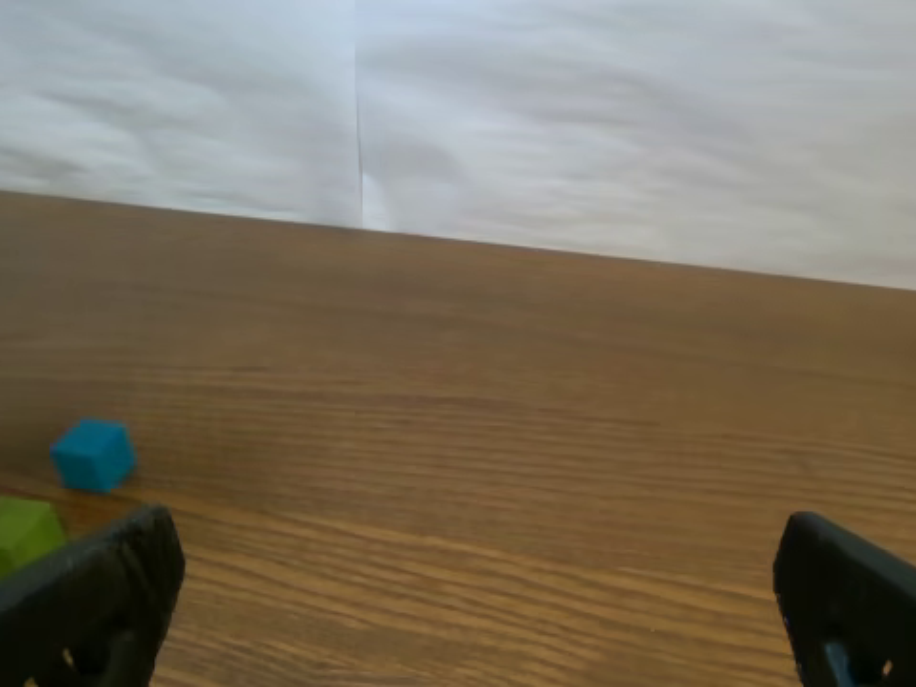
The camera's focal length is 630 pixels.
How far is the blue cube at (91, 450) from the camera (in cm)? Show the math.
Physical span ~ 3.9 cm
Edges: (78, 424), (110, 489)
Span in pixels = sqrt((110 - 78)**2 + (489 - 424)**2) = 72 px
Distance = focal length * physical span / span in pixels = 630 * 3.9 / 72 = 34.1 cm
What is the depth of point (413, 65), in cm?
56.2
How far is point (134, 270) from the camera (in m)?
0.559
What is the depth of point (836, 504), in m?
0.352
